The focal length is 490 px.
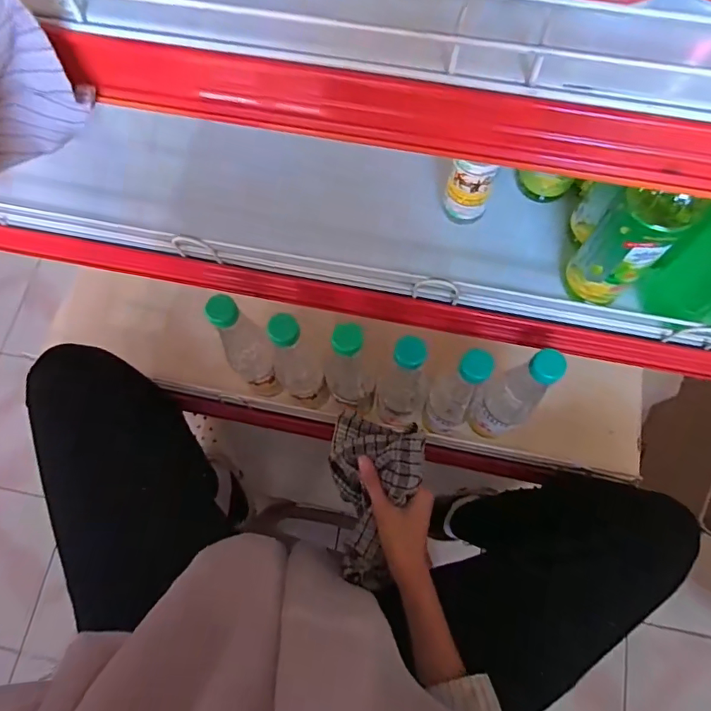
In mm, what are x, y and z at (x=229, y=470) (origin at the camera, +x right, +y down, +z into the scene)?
(-230, 210, 903)

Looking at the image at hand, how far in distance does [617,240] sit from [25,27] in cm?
39.9

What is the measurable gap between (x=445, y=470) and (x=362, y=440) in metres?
0.405

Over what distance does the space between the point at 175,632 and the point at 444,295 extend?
0.357 meters

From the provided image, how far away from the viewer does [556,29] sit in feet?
0.913

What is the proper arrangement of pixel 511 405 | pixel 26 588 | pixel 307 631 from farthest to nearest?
1. pixel 26 588
2. pixel 511 405
3. pixel 307 631

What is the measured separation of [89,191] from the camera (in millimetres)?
548

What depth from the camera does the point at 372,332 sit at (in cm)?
55.6

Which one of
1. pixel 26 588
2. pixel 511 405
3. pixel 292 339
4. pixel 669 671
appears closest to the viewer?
pixel 292 339

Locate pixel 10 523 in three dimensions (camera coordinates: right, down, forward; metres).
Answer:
(-0.782, 0.381, 1.117)

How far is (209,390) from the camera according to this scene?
2.251 ft

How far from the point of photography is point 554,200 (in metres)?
0.509

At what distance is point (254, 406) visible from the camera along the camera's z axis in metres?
0.691

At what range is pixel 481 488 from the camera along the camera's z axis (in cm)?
86.1

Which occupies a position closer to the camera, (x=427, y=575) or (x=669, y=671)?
(x=427, y=575)

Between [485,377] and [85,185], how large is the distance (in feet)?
1.580

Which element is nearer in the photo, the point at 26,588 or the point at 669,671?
the point at 669,671

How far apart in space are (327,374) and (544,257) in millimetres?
268

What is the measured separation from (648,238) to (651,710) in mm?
970

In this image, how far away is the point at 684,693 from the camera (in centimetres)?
90.8

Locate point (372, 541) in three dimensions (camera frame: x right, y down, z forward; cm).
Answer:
(1.7, 19.6, 52.0)

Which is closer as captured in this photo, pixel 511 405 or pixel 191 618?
pixel 191 618

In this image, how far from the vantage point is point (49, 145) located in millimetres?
304
